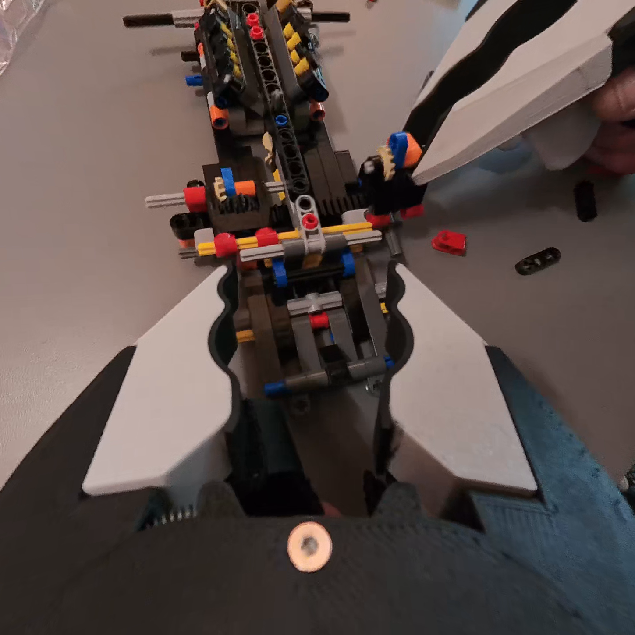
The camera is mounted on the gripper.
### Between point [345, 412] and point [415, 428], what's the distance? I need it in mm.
82

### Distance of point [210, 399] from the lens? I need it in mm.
77

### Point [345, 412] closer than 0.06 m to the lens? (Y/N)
N.

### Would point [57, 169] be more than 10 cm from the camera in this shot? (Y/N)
Y.

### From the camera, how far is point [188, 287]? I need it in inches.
6.1

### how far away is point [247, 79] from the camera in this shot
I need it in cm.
14.7

